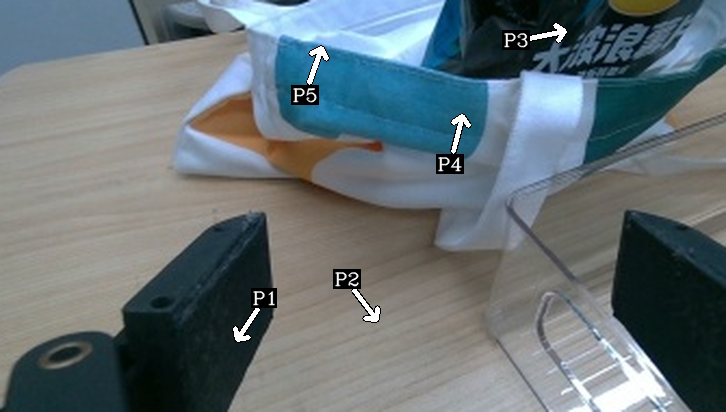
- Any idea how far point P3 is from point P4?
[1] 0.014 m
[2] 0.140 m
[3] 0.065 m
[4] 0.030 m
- [3]
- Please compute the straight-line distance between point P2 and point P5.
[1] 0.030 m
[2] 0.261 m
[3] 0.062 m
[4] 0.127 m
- [4]
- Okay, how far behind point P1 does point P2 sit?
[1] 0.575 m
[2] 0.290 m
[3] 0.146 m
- [3]
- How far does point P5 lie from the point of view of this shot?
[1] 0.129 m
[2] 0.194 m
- [2]
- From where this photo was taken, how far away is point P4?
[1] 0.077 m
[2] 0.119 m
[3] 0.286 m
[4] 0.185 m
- [4]
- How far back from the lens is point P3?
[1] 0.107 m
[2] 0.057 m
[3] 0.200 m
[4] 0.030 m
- [3]
